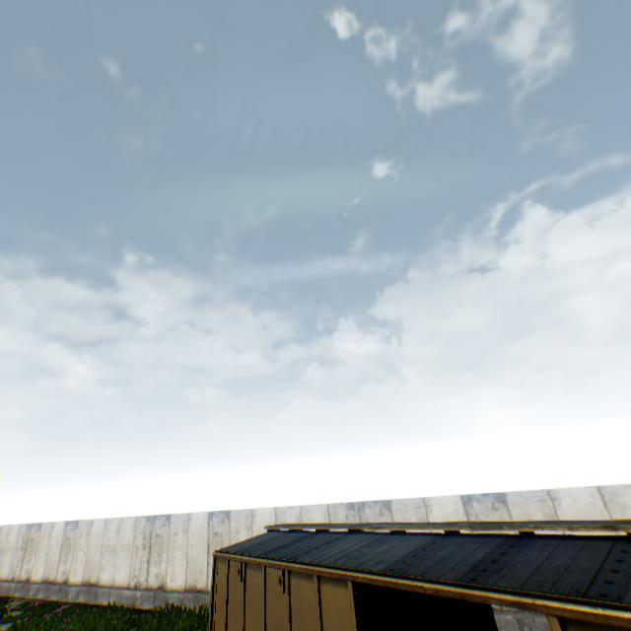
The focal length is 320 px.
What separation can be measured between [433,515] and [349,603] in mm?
7597

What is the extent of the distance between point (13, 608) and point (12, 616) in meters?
1.88

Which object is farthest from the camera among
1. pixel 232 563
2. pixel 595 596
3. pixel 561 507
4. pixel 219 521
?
pixel 219 521

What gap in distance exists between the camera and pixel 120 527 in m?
16.6

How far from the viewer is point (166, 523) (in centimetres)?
1538

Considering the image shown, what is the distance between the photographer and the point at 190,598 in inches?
531

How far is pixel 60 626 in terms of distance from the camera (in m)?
13.0

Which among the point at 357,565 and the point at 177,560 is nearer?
the point at 357,565

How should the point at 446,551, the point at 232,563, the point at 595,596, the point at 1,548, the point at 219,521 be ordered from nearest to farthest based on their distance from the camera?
the point at 595,596, the point at 446,551, the point at 232,563, the point at 219,521, the point at 1,548

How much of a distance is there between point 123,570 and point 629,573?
20.5 metres

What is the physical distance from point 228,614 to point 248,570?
1.27 metres

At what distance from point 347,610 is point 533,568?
261 cm

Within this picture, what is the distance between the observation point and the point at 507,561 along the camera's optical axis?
140 inches

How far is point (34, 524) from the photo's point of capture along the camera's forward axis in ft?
65.2

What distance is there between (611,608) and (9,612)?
2606 centimetres

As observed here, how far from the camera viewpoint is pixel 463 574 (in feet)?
11.5

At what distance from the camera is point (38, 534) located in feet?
63.4

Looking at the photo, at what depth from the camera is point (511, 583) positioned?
3.08 metres

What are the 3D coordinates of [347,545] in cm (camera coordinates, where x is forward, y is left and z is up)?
(561, -57, -410)

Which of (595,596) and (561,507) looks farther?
(561,507)

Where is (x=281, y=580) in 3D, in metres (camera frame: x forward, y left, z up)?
(5.61, 0.60, -4.70)

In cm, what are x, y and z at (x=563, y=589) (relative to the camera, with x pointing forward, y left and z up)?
(278, -219, -241)

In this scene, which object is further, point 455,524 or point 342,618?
point 455,524
